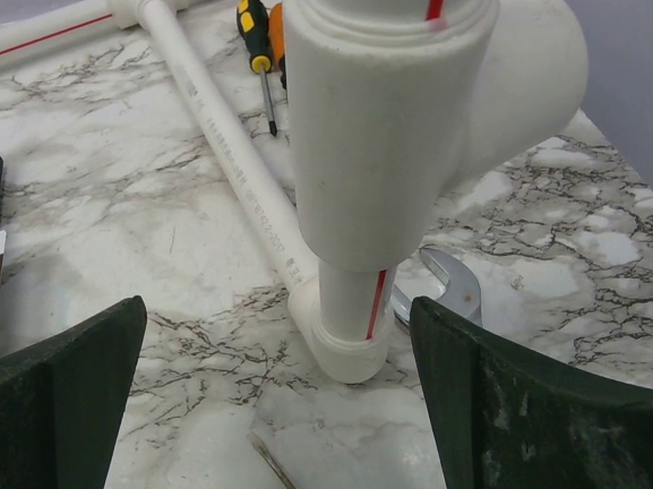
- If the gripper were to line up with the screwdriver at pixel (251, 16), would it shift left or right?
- Left.
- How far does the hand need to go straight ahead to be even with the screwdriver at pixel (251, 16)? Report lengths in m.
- 0.287 m.
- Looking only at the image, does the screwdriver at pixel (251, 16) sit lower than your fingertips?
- No.
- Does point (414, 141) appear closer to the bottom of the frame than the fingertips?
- No.
